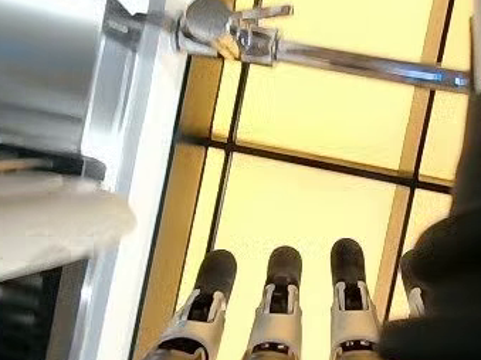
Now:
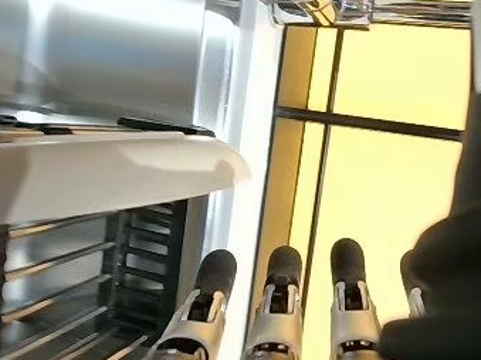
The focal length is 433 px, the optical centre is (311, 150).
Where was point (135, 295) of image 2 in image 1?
[2, 330]
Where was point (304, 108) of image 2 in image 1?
[207, 133]
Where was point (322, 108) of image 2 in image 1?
[225, 136]
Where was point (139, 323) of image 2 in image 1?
out of view
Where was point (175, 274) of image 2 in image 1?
[49, 307]
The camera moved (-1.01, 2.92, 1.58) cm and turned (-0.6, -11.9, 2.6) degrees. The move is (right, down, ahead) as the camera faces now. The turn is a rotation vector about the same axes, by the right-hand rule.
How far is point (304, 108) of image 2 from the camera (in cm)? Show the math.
Same point in image 1: (207, 133)
Lens distortion: small
Corrected for the turn = (207, 133) rotated by (0.6, 11.9, -2.6) degrees = (298, 132)
Disparity in y = 132 − 108 = 24 px
Pixels from centre = 132 − 150 = -18 px
Depth = (focal length × move down − pixels from centre × move ahead) ÷ disparity = (433 × 2.92 − (-18) × 1.58) ÷ 24 = (1264.36 − (-28.44)) ÷ 24 = 1292.8 ÷ 24 = 53.9 cm
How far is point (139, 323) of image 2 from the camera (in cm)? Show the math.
Same point in image 1: out of view, so can't triangulate
Depth ≈ 41.9 cm
